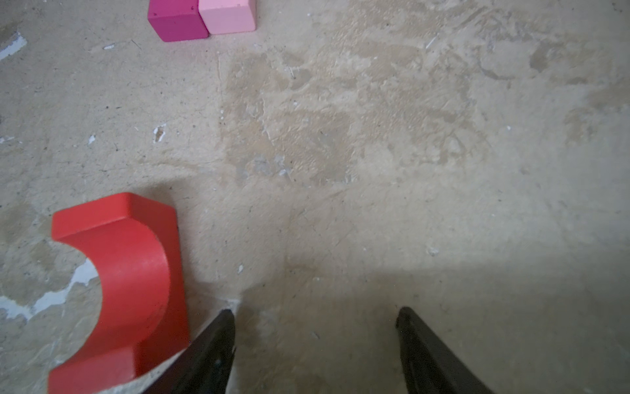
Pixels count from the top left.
Operator: Switching sharp focus from the magenta block located at 176,21 to the red wooden arch block located at 121,229, should the focus distance move nearer or farther? Return JSON.
Robot: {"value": "nearer"}
Operator: Assuming they are the same real size, which would fill less of this camera's frame, the magenta block located at 176,21 or the red wooden arch block located at 121,229? Return JSON.
Robot: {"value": "the magenta block"}
Operator: Scanning the photo bottom row first and moving up, which gets encountered earlier, the magenta block located at 176,21 or the red wooden arch block located at 121,229? Return JSON.
Robot: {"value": "the red wooden arch block"}
Operator: If the magenta block located at 176,21 swapped spots with whatever lies at the centre of the frame, would the centre item head left or right? Return JSON.
Robot: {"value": "left"}
